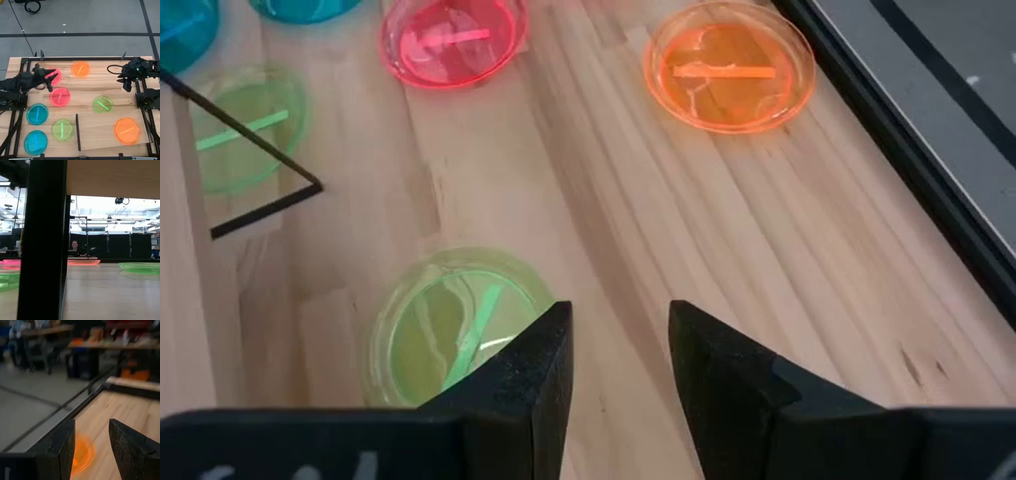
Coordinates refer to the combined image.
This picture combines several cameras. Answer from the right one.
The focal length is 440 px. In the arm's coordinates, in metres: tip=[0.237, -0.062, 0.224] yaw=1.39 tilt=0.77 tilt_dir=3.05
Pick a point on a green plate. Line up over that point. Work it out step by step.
Green plate: at (461, 327)
Going straight down, the gripper lands at: (625, 392)
Error right in the image ~ -0.131 m
Error up in the image ~ 0.049 m
Image right, in the arm's axes = (cos(yaw), sin(yaw)) = (cos(1.39), sin(1.39)) = (0.180, 0.984)
Image up, in the arm's axes = (-sin(yaw), cos(yaw)) = (-0.984, 0.180)
Move = error right * image right + error up * image up = -0.131 * (0.180, 0.984) + 0.049 * (-0.984, 0.180) = (-0.072, -0.120) m
Goal = tip + move = (0.237, -0.062) + (-0.072, -0.120) = (0.165, -0.182) m
Distance to move = sqrt((-0.072)**2 + (-0.120)**2) = 0.140 m
Lined up already (within 0.02 m)? 0.140 >= 0.02, so no
